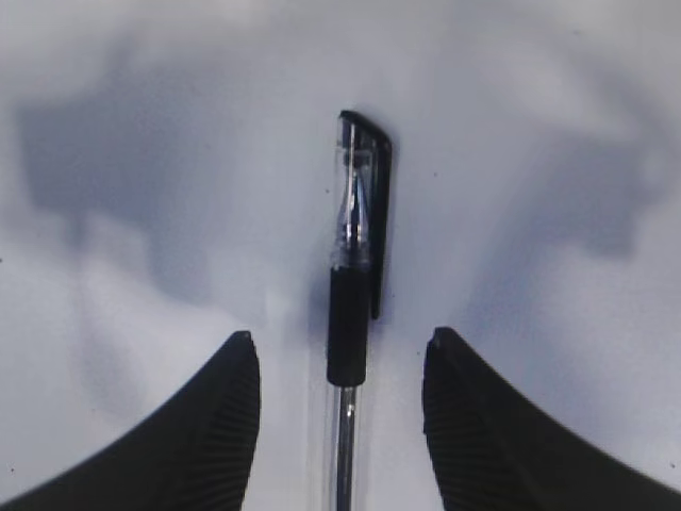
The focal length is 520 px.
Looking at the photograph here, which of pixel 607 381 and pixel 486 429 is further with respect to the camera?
pixel 607 381

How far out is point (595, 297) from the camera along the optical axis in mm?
129

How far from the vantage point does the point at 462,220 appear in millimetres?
129

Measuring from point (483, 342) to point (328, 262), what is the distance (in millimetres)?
45

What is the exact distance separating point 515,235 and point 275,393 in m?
0.08

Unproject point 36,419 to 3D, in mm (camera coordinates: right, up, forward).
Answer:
(-93, -56, 160)

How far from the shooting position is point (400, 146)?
5.01 inches

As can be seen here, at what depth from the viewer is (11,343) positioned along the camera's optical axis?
0.511ft

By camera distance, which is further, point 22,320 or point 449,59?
point 22,320

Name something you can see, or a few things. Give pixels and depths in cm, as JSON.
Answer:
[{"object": "pen", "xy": [350, 298], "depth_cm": 12.9}]

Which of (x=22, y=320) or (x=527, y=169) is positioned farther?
(x=22, y=320)

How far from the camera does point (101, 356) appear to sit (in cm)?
15.2

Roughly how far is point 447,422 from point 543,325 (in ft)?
0.15

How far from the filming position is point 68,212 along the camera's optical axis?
14.4 centimetres

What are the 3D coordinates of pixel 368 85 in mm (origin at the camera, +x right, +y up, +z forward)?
(6, 36, 125)

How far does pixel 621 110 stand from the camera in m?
0.12

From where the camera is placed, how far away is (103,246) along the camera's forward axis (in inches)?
5.68

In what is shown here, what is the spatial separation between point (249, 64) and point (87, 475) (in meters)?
0.10
